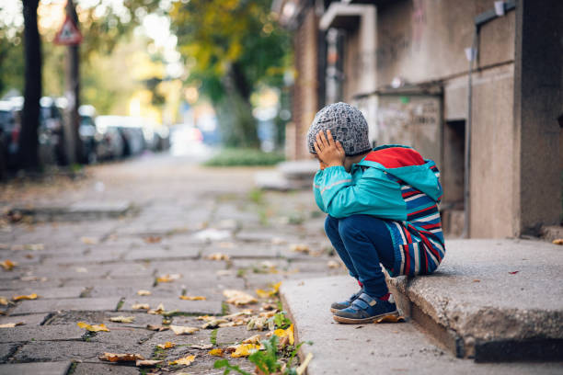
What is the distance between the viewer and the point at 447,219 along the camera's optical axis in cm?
564

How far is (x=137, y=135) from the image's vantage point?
27.1 metres

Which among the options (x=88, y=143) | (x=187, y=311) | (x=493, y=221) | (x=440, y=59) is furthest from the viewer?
(x=88, y=143)

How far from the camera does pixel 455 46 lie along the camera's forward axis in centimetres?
548

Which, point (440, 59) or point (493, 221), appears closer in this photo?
point (493, 221)

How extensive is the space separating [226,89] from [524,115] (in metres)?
19.7

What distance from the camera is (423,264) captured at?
2848mm

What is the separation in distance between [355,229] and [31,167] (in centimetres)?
1222

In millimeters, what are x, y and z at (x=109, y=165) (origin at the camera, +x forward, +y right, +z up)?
(20000, -5809, 732)

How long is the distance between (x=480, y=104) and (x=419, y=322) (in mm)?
2619

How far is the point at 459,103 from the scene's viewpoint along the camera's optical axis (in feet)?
17.6

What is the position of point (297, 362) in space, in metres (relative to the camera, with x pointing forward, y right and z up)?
(2.69, 0.07, -0.80)

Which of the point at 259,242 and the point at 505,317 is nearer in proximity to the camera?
the point at 505,317

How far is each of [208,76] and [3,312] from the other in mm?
23077

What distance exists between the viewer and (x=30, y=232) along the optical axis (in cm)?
690

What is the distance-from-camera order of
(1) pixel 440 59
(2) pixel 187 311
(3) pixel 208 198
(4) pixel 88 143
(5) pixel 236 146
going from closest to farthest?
1. (2) pixel 187 311
2. (1) pixel 440 59
3. (3) pixel 208 198
4. (4) pixel 88 143
5. (5) pixel 236 146

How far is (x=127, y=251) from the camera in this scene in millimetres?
5836

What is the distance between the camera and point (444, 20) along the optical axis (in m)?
5.73

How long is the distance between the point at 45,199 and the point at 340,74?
19.5 ft

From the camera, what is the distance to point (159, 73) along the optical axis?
50.4 metres

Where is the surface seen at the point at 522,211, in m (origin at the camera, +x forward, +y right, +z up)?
(4.14, 1.69, -0.17)

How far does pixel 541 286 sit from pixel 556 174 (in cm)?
174
